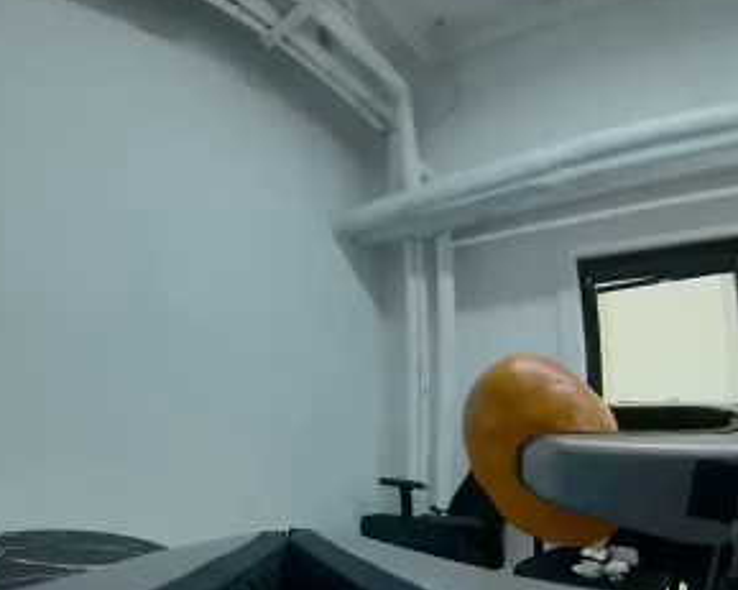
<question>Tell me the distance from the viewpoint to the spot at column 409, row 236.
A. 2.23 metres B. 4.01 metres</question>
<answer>A. 2.23 metres</answer>
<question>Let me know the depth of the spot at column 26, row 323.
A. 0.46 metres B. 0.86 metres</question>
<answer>B. 0.86 metres</answer>
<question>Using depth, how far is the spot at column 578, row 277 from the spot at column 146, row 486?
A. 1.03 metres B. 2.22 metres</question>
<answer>B. 2.22 metres</answer>
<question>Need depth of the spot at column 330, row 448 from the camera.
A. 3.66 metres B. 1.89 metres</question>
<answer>B. 1.89 metres</answer>
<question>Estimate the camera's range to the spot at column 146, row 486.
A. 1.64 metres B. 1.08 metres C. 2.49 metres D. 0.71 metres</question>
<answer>B. 1.08 metres</answer>
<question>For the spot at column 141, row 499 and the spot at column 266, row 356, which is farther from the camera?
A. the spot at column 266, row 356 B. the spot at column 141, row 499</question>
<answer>A. the spot at column 266, row 356</answer>
